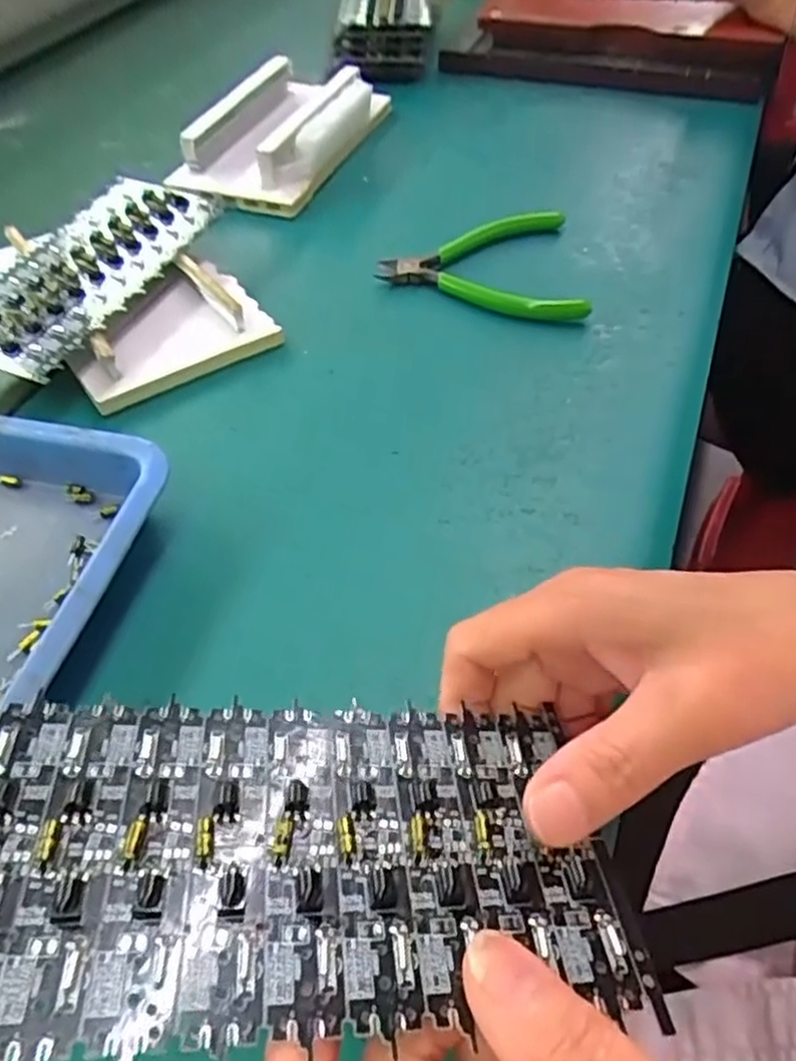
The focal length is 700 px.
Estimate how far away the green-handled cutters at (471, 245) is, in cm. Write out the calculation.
Opposite edges: (377, 265), (591, 310)
True size ≈ 12.3 cm
Size in pixels = √((591 − 377)² + (310 − 265)²) = 219 px
Distance = focal length × true size / size in pixels = 700 × 12.3 / 219 = 39.3 cm
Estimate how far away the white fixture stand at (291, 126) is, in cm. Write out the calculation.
Opposite edges: (355, 66), (229, 205)
True size ≈ 12.8 cm
Size in pixels = √((355 − 229)² + (205 − 66)²) = 188 px
Distance = focal length × true size / size in pixels = 700 × 12.8 / 188 = 47.7 cm
